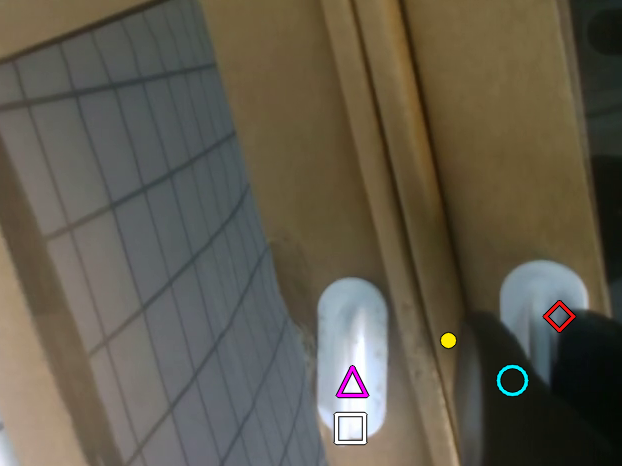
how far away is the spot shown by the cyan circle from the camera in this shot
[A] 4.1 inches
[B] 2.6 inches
B
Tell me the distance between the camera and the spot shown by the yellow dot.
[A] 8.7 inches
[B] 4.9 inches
B
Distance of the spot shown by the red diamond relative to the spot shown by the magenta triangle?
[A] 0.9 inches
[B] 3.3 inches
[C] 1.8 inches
C
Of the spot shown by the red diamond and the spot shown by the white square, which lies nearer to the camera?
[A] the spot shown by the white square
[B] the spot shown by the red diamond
B
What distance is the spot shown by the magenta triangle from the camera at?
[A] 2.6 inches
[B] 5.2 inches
B
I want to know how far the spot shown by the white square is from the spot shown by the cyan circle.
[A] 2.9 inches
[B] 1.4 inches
A
